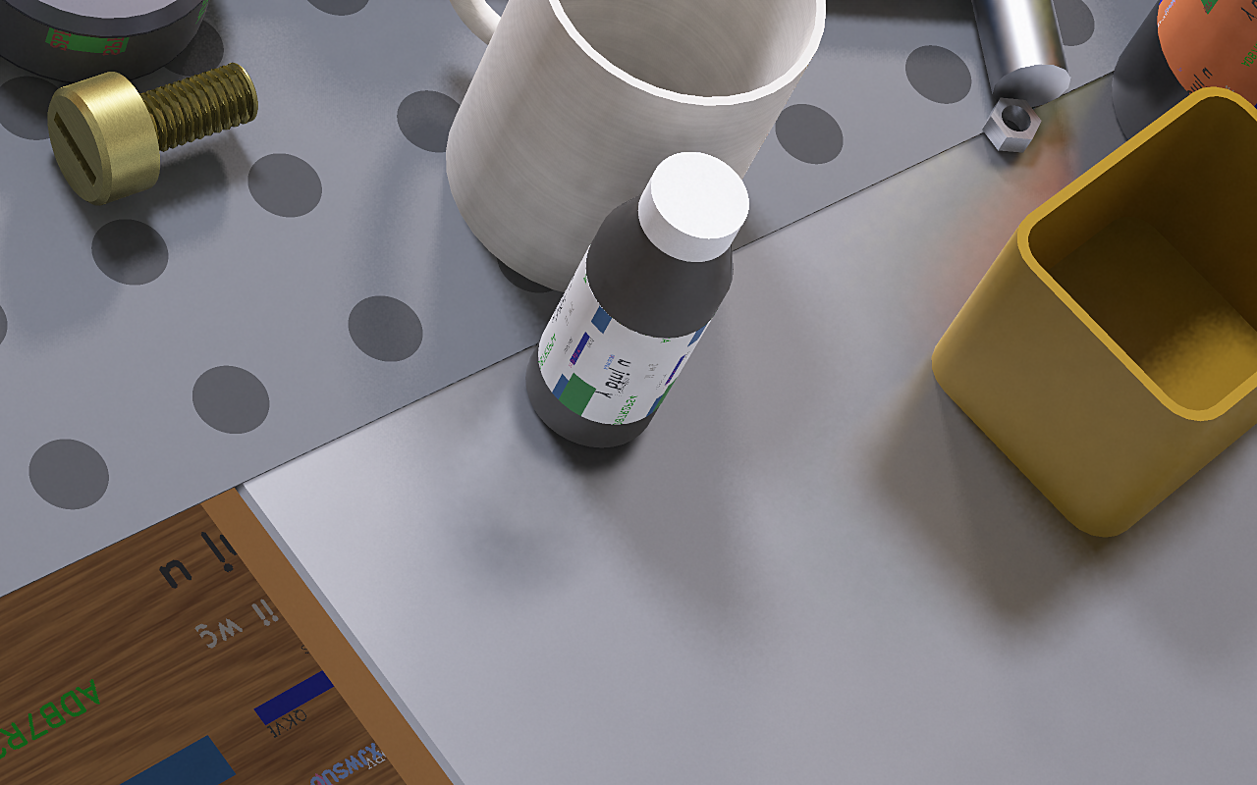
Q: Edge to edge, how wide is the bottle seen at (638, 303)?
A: 0.04 m
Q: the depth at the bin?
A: 1.37 m
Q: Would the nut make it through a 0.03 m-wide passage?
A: yes
